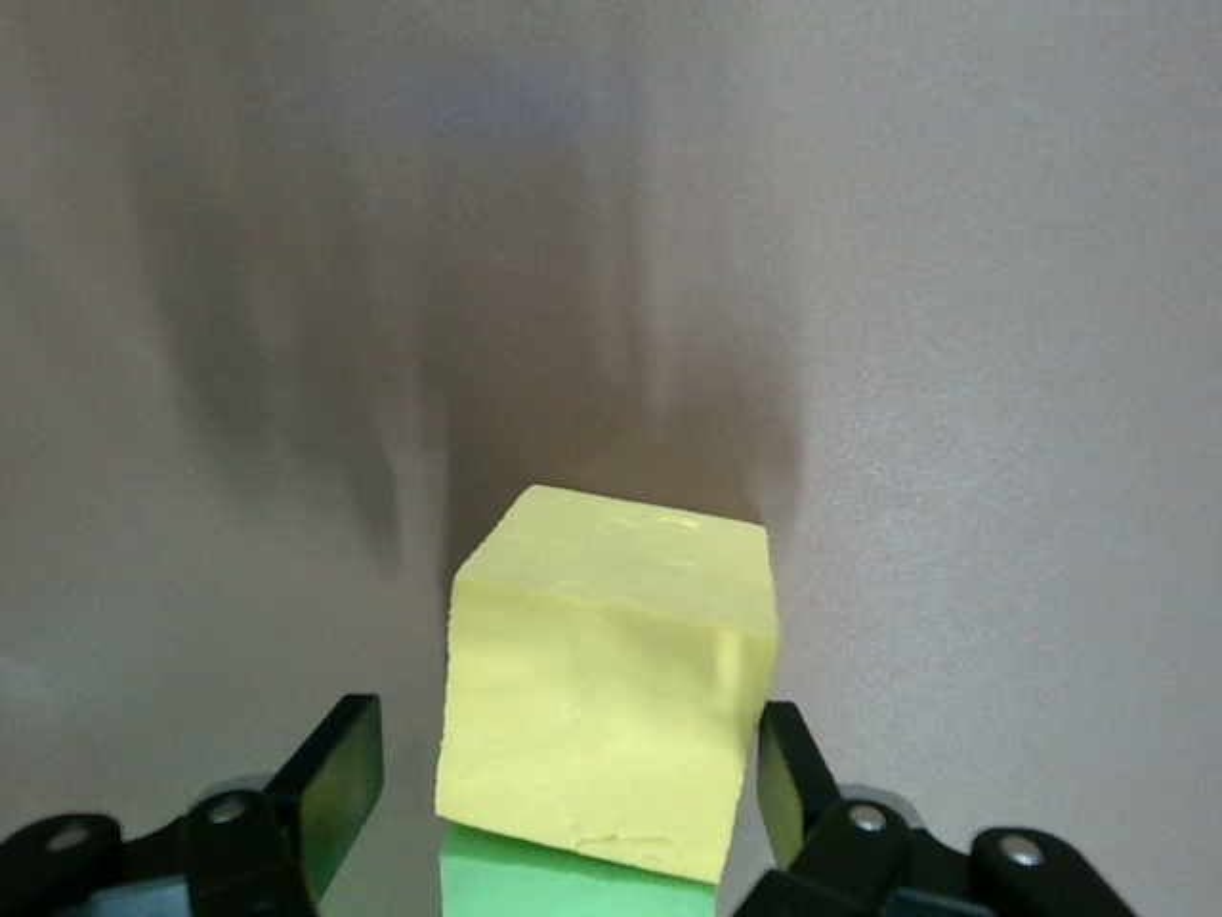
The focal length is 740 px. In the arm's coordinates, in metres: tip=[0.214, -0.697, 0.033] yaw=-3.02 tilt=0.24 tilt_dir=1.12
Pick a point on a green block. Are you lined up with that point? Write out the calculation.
Green block: pixel (564, 881)
Where the gripper would land: (570, 746)
Gap right in the picture ≈ 0.002 m
Gap up in the picture ≈ -0.014 m
Picture right, in the arm's axes = (cos(yaw), sin(yaw)) = (cos(-3.02), sin(-3.02)) = (-0.993, -0.121)
Picture up, in the arm's axes = (-sin(yaw), cos(yaw)) = (0.121, -0.993)
Move = gap right × picture right + gap up × picture up = 0.002 × (-0.993, -0.121) + (-0.014) × (0.121, -0.993) = (-0.004, 0.014) m
Target = tip + move = (0.214, -0.697) + (-0.004, 0.014) = (0.210, -0.683) m
Distance to move = √((-0.004)² + 0.014²) = 0.015 m
Lined up (within 0.02 m)? 0.015 < 0.02, so yes
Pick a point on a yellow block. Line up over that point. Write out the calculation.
Yellow block: pixel (611, 698)
Where the gripper would land: (570, 746)
Gap right in the picture ≈ 0.012 m
Gap up in the picture ≈ 0.026 m
Picture right, in the arm's axes = (cos(yaw), sin(yaw)) = (cos(-3.02), sin(-3.02)) = (-0.993, -0.121)
Picture up, in the arm's axes = (-sin(yaw), cos(yaw)) = (0.121, -0.993)
Move = gap right × picture right + gap up × picture up = 0.012 × (-0.993, -0.121) + 0.026 × (0.121, -0.993) = (-0.009, -0.027) m
Target = tip + move = (0.214, -0.697) + (-0.009, -0.027) = (0.205, -0.724) m
Distance to move = √((-0.009)² + (-0.027)²) = 0.028 m
Already lined up (within 0.02 m)? 0.028 ≥ 0.02, so no
